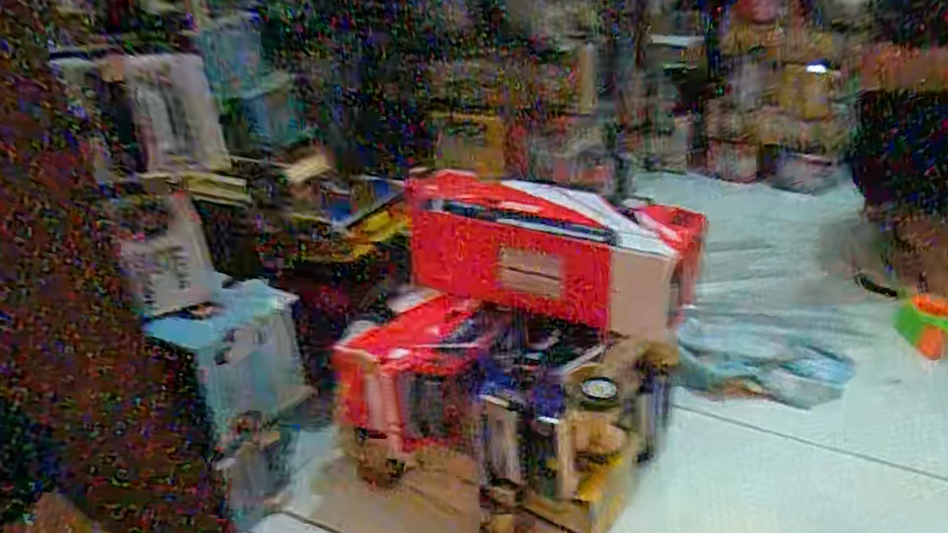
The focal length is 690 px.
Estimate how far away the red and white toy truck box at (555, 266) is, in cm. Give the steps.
Endpoints: (408, 225), (699, 276)
Actual size ≈ 35.2 cm
Size in pixels = √((699 - 408)² + (276 - 225)²) = 295 px
Depth = focal length × actual size / size in pixels = 690 × 35.2 / 295 = 82.3 cm
